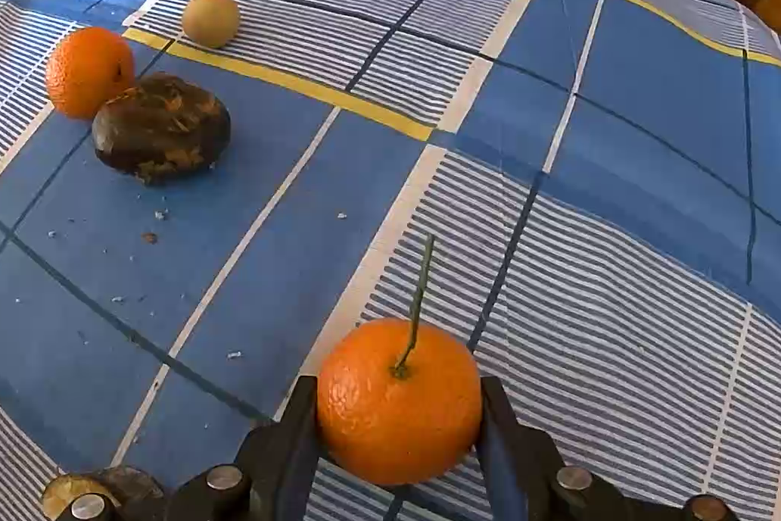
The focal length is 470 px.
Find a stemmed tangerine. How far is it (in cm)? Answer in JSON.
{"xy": [400, 399], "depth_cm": 9.3}
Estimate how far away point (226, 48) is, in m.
0.176
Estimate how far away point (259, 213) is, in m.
0.146
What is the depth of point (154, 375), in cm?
12.3
